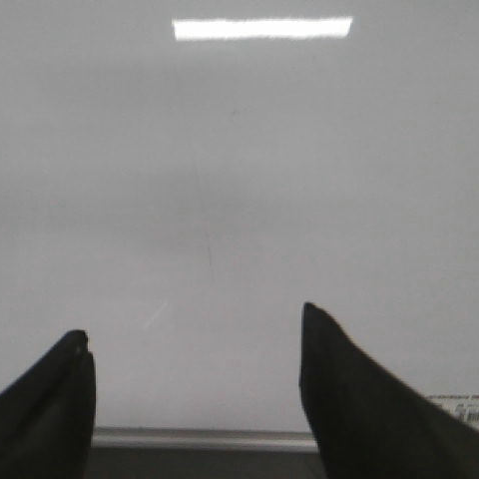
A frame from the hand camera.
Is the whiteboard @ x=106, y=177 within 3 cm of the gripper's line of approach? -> no
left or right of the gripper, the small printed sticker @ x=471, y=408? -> For the small printed sticker @ x=471, y=408, it's right.
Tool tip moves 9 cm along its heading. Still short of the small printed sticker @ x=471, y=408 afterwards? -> yes
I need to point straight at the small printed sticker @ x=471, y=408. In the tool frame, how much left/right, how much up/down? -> It's 20.3 cm to the right and 18.3 cm down.
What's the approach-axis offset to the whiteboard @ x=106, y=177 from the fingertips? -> That'd be 21.0 cm.
